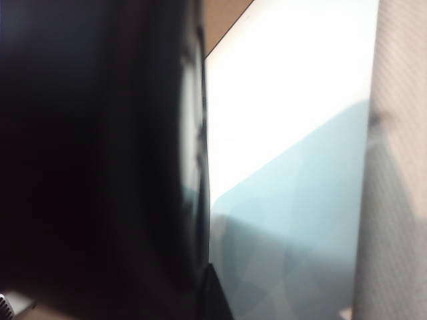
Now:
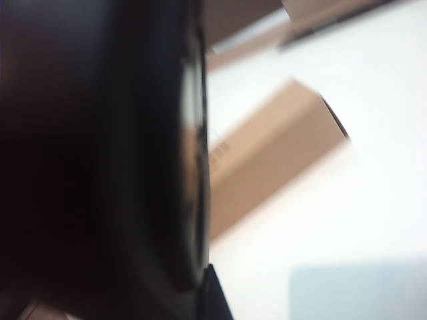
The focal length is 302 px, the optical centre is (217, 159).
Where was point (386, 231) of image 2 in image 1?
[322, 59]
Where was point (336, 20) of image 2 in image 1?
out of view
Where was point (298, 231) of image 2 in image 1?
[229, 92]
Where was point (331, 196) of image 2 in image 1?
[263, 41]
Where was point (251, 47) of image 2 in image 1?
out of view
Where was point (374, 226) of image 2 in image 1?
[309, 57]
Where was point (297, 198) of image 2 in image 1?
[228, 57]
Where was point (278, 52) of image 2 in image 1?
out of view
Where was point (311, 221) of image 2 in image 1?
[242, 76]
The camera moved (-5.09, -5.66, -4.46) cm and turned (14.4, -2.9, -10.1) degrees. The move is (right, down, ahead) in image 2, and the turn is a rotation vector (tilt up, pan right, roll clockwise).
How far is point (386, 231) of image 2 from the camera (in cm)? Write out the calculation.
In image 1: (322, 59)
Lens distortion: small
With the camera's turn undone = (322, 59) rotated by (-14.4, 2.9, 10.1) degrees = (344, 157)
Parallax in y = 157 - 231 = -74 px
Pixels from centre = 157 - 159 = -2 px
Depth = (focal length · move down - pixels from centre · move ahead) / parallax = (302 · (-5.66) - (-2) · (-4.46)) / (-74) = (-1709.32 - 8.92) / (-74) = -1718.24 / (-74) = 23.2 cm
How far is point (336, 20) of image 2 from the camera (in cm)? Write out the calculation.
In image 1: out of view, so can't triangulate
Depth by eye ≈ 52.3 cm
